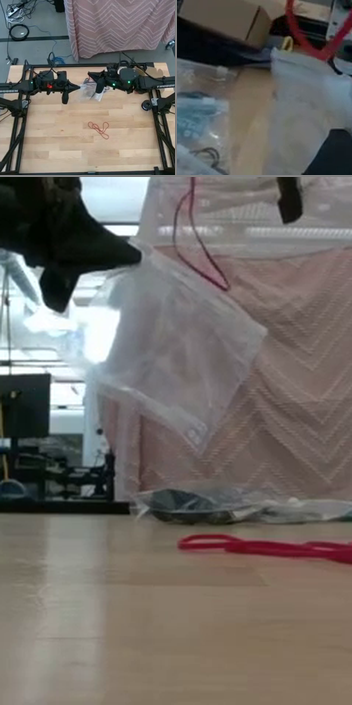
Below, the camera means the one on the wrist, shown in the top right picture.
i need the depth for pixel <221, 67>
approx. 55.5 cm
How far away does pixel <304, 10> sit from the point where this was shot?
approx. 72.5 cm
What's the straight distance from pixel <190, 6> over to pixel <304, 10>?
approx. 28.7 cm
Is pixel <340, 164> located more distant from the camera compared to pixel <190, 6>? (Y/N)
N
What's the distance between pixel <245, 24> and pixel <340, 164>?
approx. 42.5 cm
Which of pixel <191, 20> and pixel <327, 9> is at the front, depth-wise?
pixel <191, 20>
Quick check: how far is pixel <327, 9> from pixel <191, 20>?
approx. 34.1 cm
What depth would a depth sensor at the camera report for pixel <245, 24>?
approx. 49.1 cm
